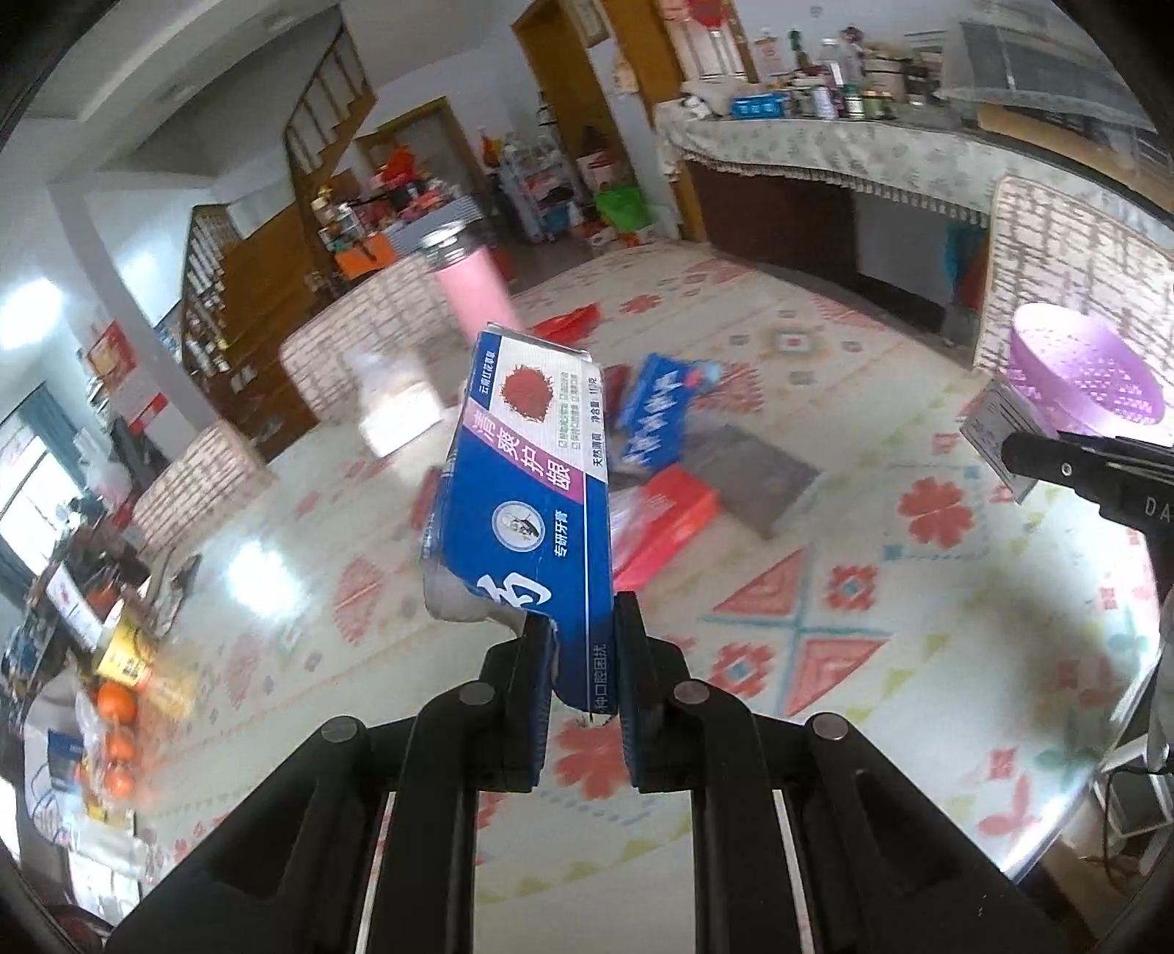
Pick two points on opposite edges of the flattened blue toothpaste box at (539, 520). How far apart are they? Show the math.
Physical span ≈ 5.1 cm
Edge pixels: (424, 529), (609, 516)
Span in the image = √((609 − 424)² + (529 − 516)²) = 185 px
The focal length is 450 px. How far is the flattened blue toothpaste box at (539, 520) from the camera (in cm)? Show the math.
Distance = focal length × physical span ÷ span in the image = 450 × 5.1 ÷ 185 = 12.4 cm
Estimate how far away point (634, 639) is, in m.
0.092
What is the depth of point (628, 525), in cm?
25.3
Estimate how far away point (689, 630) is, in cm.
24.5
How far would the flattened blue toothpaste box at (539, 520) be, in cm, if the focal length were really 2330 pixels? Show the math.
Distance = focal length × physical span ÷ span in the image = 2330 × 5.1 ÷ 185 = 64.2 cm
